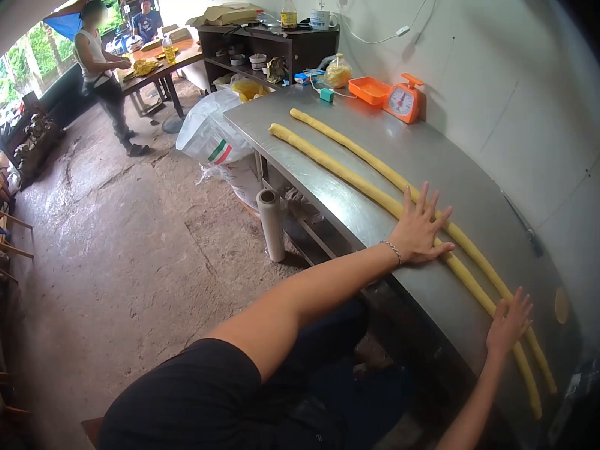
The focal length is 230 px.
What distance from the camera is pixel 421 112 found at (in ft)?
2.361

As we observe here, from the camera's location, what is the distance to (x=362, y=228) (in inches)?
19.39

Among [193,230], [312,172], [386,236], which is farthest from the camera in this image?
[193,230]

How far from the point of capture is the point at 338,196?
1.737ft

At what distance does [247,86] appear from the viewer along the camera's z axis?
1253 mm

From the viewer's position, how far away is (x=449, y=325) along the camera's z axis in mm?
386

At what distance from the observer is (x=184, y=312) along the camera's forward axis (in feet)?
3.442

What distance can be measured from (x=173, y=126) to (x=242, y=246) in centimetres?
156.2

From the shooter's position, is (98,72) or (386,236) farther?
(98,72)

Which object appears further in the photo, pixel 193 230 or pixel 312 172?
pixel 193 230

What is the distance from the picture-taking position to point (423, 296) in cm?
41.9

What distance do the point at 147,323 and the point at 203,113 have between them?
113.4 cm

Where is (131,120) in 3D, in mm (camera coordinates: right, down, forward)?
(-2098, -1343, 2107)

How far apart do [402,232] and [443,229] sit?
0.502 feet

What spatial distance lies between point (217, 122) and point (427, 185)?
0.738 metres

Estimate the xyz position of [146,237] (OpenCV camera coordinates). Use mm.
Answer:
(-998, 79, 1261)

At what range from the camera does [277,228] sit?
94.9 cm

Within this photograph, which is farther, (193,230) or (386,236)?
(193,230)

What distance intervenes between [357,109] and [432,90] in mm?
306

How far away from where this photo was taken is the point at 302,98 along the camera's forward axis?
29.64 inches

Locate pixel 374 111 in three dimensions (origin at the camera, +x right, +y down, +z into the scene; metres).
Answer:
(0.281, -0.414, 0.743)

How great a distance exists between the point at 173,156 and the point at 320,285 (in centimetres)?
183.0

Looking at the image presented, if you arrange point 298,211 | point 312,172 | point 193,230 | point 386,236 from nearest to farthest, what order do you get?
point 386,236, point 312,172, point 298,211, point 193,230
